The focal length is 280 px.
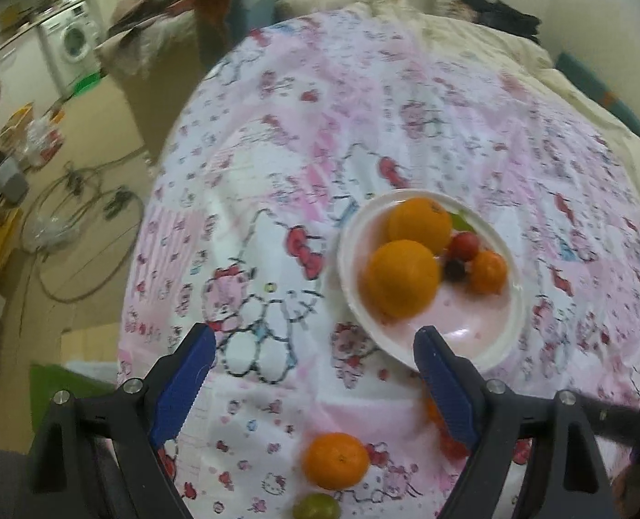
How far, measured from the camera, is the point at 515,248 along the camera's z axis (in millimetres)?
289

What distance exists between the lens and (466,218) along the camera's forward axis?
289 mm

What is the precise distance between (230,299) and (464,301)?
21.9cm

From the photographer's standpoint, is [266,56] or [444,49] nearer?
[266,56]

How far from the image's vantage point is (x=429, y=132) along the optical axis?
0.348m

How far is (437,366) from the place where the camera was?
0.090m

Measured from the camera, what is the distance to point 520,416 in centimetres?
5.4

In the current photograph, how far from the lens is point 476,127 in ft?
1.324

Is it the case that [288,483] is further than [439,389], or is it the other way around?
[288,483]

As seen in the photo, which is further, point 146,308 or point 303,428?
point 146,308

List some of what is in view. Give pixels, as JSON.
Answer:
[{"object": "green fruit", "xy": [317, 510]}]

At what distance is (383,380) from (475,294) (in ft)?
0.441

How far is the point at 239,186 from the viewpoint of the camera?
0.262 metres

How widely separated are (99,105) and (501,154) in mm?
2117

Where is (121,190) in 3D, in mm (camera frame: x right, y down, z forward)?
(-773, -267, 881)

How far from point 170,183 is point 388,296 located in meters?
0.253

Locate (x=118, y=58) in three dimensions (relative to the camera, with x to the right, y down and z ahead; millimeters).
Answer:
(-469, -468, 403)

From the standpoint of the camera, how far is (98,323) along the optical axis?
65.3 centimetres
